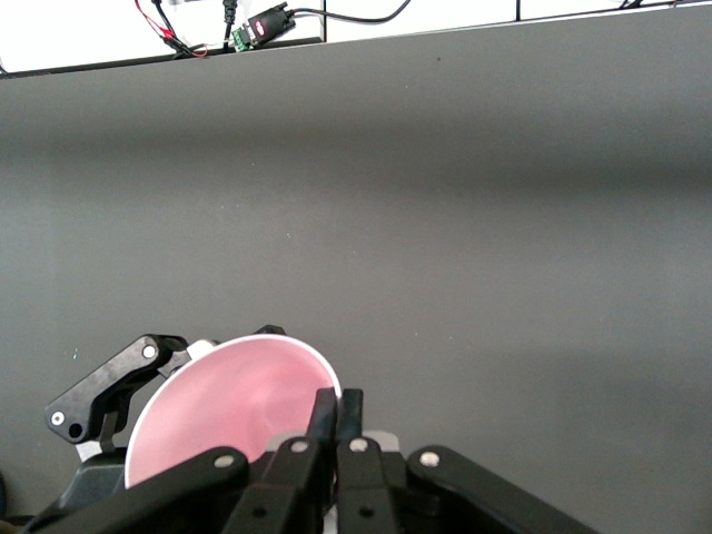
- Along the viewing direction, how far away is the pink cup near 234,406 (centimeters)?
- about 20.4 centimeters
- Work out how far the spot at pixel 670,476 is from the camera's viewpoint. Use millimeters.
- about 484 millimeters
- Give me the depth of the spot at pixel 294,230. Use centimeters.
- about 57.0 centimeters
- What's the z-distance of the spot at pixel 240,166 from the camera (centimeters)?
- about 58.3 centimeters
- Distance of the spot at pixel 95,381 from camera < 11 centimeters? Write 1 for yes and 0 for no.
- 0
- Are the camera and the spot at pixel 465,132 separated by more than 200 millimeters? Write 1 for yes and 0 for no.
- 1
